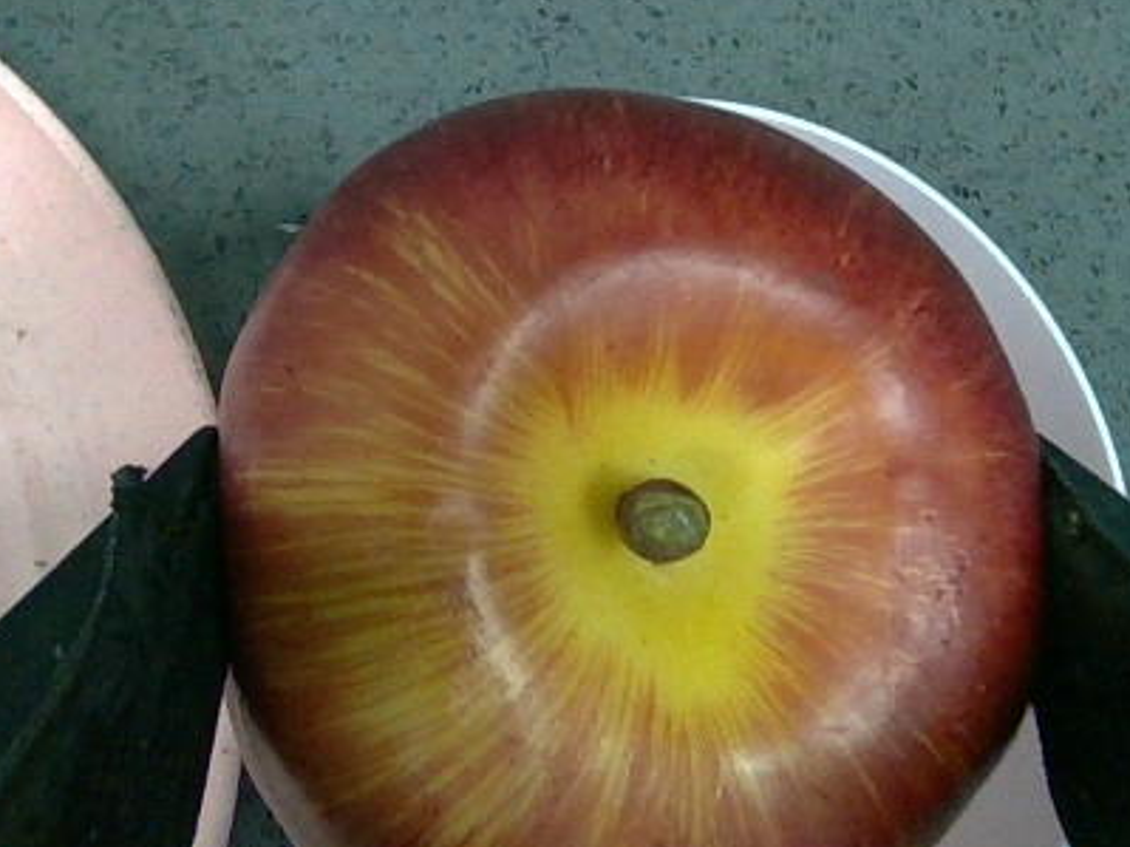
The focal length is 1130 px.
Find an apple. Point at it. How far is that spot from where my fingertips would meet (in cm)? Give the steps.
Where the fingertips would meet: at (622, 477), depth: about 10.2 cm
Apple: at (632, 446), depth: about 8.4 cm
Forward = object depth - fingertip depth = 8.4 - 10.2 = -1.8 cm
Right of the fingertips: about -0.1 cm
Down from the fingertips: about -0.6 cm
Straight-line distance = sqrt(forward^2 + right^2 + down^2) = sqrt((-1.8)^2 + (-0.1)^2 + (-0.6)^2) = 1.9 cm
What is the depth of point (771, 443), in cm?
8.5
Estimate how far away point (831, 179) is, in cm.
9.5
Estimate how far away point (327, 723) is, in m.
0.082
